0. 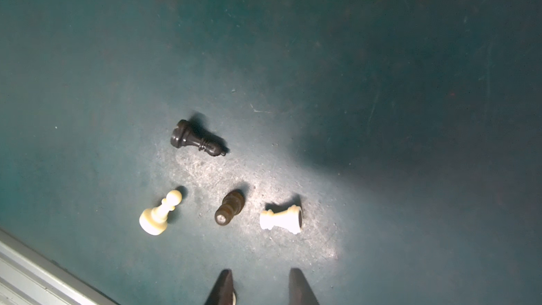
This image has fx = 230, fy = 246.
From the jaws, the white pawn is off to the left as seen in the photo.
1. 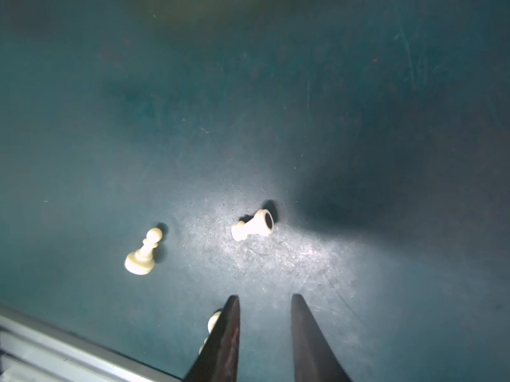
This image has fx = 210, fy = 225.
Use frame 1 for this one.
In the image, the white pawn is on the left.
